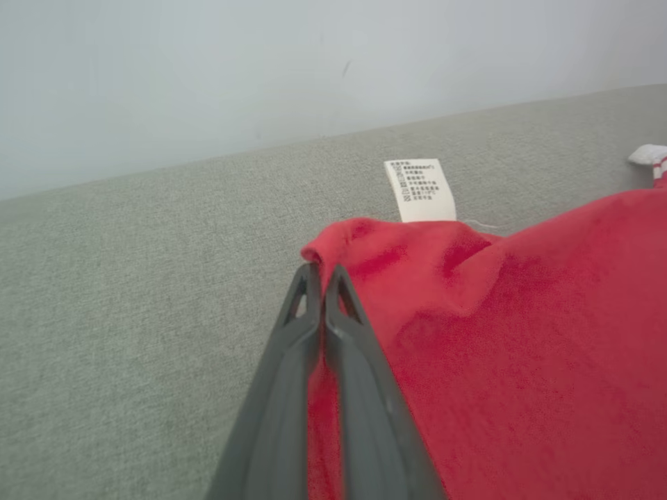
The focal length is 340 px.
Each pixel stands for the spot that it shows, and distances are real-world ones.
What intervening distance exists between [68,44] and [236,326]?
1.121 feet

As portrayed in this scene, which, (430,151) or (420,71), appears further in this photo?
(420,71)

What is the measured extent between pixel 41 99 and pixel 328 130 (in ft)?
1.071

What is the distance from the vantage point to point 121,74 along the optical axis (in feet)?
1.079

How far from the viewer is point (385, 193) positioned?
23.2 centimetres

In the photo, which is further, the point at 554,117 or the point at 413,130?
the point at 554,117

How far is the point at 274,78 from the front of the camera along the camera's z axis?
39.5cm

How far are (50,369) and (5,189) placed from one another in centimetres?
35.4

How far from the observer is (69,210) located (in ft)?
0.698

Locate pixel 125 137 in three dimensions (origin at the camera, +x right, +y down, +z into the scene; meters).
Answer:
(-0.237, -0.129, 0.368)

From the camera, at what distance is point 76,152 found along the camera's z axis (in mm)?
355

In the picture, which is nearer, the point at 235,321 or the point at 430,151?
the point at 235,321

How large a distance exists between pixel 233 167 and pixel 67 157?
0.803ft

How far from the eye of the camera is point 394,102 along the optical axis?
0.480 m

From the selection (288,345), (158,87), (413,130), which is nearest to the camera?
(288,345)

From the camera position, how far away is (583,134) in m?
0.321

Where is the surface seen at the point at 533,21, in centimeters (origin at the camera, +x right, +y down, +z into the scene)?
(27.6, -31.7, 48.1)

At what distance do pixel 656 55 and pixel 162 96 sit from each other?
828 mm

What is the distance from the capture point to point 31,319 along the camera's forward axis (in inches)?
5.77

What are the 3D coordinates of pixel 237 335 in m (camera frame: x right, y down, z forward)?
(-0.043, 0.038, 0.147)

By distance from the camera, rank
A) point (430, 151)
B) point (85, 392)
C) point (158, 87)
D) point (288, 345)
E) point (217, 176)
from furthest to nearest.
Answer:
point (158, 87) → point (430, 151) → point (217, 176) → point (85, 392) → point (288, 345)

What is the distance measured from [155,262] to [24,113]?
0.295m

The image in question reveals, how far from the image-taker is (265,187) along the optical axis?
0.234 meters
